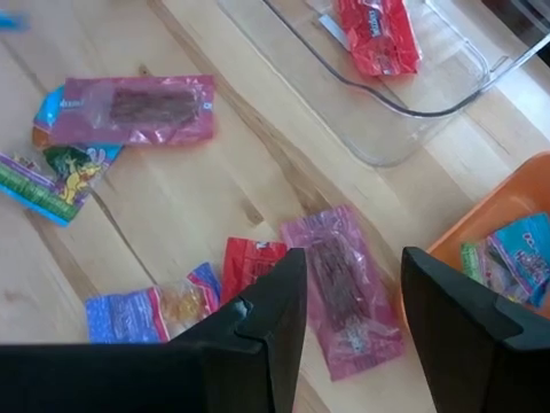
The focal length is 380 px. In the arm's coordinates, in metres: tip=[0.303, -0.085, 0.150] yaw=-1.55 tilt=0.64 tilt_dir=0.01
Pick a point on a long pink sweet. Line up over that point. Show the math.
Long pink sweet: at (342, 288)
Going straight down, the gripper lands at: (342, 294)
Gap right in the image: about -0.001 m
Gap up in the image: about 0.004 m
Image right, in the arm's axes = (cos(yaw), sin(yaw)) = (cos(-1.55), sin(-1.55)) = (0.021, -1.000)
Image up, in the arm's axes = (-sin(yaw), cos(yaw)) = (1.000, 0.021)
Move = gap right * image right + gap up * image up = -0.001 * (0.021, -1.000) + 0.004 * (1.000, 0.021) = (0.004, 0.001) m
New position = tip + move = (0.303, -0.085) + (0.004, 0.001) = (0.307, -0.084) m
Distance to move = sqrt(0.004^2 + 0.001^2) = 0.004 m
Already lined up (within 0.02 m)? 0.004 < 0.02, so yes
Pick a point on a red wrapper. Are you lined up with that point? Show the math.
Red wrapper: at (244, 266)
Going straight down, the gripper lands at: (342, 294)
Gap right in the image: about -0.069 m
Gap up in the image: about 0.018 m
Image right, in the arm's axes = (cos(yaw), sin(yaw)) = (cos(-1.55), sin(-1.55)) = (0.021, -1.000)
Image up, in the arm's axes = (-sin(yaw), cos(yaw)) = (1.000, 0.021)
Move = gap right * image right + gap up * image up = -0.069 * (0.021, -1.000) + 0.018 * (1.000, 0.021) = (0.017, 0.069) m
New position = tip + move = (0.303, -0.085) + (0.017, 0.069) = (0.320, -0.016) m
Distance to move = sqrt(0.017^2 + 0.069^2) = 0.071 m
Lined up (within 0.02 m)? 0.071 >= 0.02, so no
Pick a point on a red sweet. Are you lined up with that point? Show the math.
Red sweet: at (378, 33)
Going straight down, the gripper lands at: (342, 294)
Gap right in the image: about 0.030 m
Gap up in the image: about 0.205 m
Image right, in the arm's axes = (cos(yaw), sin(yaw)) = (cos(-1.55), sin(-1.55)) = (0.021, -1.000)
Image up, in the arm's axes = (-sin(yaw), cos(yaw)) = (1.000, 0.021)
Move = gap right * image right + gap up * image up = 0.030 * (0.021, -1.000) + 0.205 * (1.000, 0.021) = (0.206, -0.026) m
New position = tip + move = (0.303, -0.085) + (0.206, -0.026) = (0.509, -0.111) m
Distance to move = sqrt(0.206^2 + (-0.026)^2) = 0.208 m
Lined up (within 0.02 m)? 0.208 >= 0.02, so no
